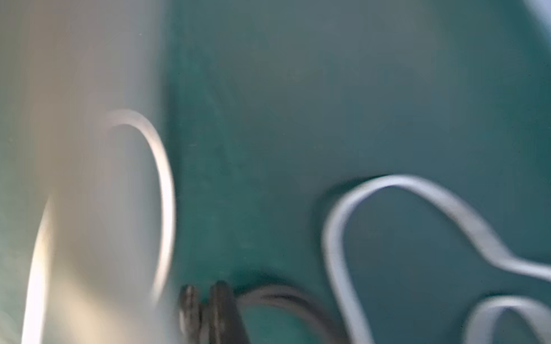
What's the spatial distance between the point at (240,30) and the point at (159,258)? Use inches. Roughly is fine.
Approx. 6 in.

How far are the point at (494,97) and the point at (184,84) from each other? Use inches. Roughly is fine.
Approx. 12 in.

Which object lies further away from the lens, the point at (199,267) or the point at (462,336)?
The point at (462,336).

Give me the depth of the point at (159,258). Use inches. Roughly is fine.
Approx. 10 in.

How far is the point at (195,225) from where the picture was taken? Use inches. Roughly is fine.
Approx. 10 in.

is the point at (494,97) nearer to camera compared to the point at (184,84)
No.

